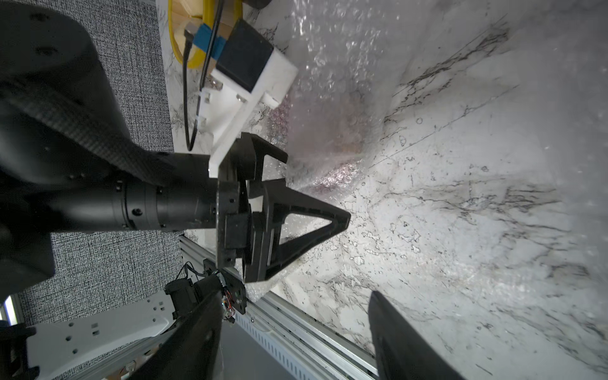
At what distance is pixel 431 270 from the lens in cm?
21.8

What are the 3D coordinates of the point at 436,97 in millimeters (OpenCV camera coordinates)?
(132, -76, 199)

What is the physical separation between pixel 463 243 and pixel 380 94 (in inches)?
6.32

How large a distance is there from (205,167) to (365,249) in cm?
20.6

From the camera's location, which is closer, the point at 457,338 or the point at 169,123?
the point at 457,338

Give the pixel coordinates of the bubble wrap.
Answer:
(328, 82)

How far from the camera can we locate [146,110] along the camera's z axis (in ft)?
2.21

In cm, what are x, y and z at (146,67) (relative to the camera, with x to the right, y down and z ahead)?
(-47.0, -34.1, 66.6)

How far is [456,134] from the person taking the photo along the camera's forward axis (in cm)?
19.2

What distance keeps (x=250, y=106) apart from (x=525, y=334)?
0.28m

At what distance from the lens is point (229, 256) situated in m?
0.15

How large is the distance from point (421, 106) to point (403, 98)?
20 millimetres

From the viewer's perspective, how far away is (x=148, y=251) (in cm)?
70.8

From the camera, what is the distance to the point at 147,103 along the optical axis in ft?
2.21

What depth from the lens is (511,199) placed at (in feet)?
0.56

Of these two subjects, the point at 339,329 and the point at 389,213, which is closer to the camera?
the point at 389,213

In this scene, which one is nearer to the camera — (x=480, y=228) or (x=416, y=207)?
(x=480, y=228)

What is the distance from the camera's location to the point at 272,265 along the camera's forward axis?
147mm
